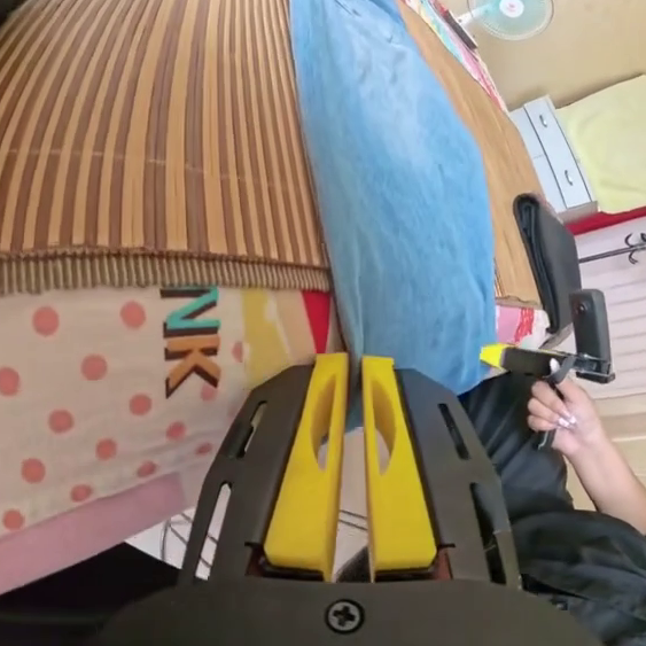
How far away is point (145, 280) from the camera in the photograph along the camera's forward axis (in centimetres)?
13.5

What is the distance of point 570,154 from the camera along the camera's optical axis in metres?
1.875

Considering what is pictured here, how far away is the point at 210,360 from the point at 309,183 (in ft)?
0.454

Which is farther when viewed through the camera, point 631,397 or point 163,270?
point 631,397

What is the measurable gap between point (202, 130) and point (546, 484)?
0.739 metres

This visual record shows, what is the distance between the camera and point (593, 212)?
2.014m

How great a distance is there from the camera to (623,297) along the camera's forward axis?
2047mm

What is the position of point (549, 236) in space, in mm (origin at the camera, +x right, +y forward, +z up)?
(612, 741, 258)

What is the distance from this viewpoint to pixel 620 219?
1945 mm

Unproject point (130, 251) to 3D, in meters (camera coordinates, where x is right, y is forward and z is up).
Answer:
(-0.086, 0.130, 0.033)

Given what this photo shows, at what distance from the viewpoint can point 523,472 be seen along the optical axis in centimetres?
51.4

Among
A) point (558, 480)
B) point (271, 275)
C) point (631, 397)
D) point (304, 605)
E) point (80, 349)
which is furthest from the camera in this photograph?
point (631, 397)

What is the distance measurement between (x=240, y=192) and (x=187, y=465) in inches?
6.10

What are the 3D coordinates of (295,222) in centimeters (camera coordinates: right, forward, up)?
(-1.8, 20.0, 6.4)

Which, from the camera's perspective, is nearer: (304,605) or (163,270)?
(304,605)

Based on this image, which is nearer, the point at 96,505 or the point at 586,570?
the point at 96,505

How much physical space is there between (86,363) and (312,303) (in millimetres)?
131

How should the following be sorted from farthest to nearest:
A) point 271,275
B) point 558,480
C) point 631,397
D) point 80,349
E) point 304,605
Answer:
1. point 631,397
2. point 558,480
3. point 271,275
4. point 80,349
5. point 304,605

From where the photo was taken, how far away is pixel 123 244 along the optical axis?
12.9 cm

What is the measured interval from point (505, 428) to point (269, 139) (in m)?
0.660

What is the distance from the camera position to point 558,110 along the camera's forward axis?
1.998m

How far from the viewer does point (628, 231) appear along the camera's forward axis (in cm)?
193.0

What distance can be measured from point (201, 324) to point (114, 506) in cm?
10.7
